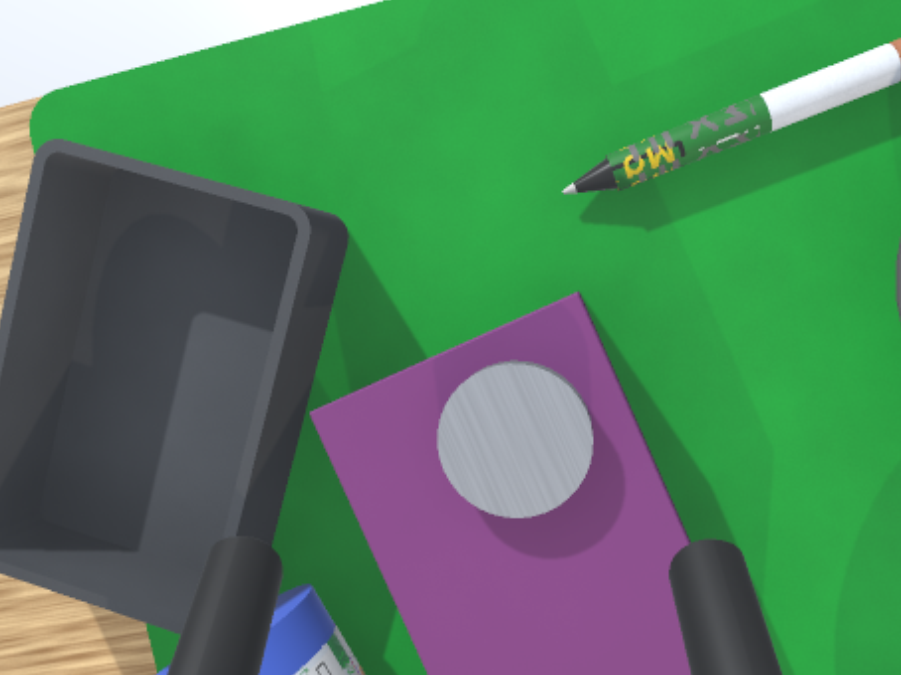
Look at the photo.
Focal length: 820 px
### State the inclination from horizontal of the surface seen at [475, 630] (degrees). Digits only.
0

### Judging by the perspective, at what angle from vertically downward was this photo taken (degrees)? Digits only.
10

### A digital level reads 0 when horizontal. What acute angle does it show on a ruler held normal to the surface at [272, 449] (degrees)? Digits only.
0

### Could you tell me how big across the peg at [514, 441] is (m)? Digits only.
0.04

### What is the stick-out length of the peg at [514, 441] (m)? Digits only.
0.01

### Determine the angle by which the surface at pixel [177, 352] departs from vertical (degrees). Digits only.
90

